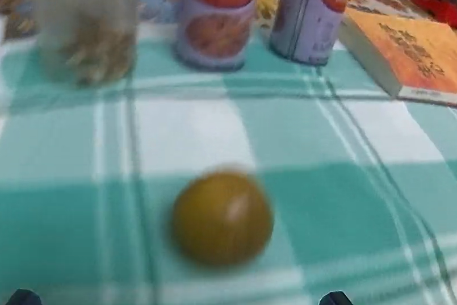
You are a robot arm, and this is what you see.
**narrower than 3 centimetres, the yellow fruit at (x=222, y=221)? Answer yes or no.**
no

